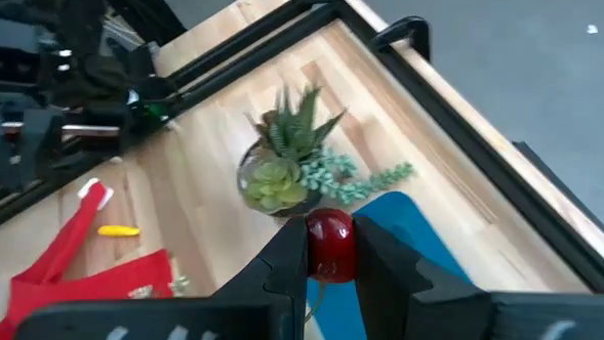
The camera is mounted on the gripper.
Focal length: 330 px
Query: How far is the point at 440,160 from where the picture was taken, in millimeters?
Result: Around 370 millimeters.
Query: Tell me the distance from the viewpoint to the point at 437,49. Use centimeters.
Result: 147.9 centimeters or so.
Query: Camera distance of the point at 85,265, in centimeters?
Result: That's 45.5 centimeters.
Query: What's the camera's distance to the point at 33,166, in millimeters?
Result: It's about 266 millimeters away.
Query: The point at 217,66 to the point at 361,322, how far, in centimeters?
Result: I'd say 43.8 centimeters.
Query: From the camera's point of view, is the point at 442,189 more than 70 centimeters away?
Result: no
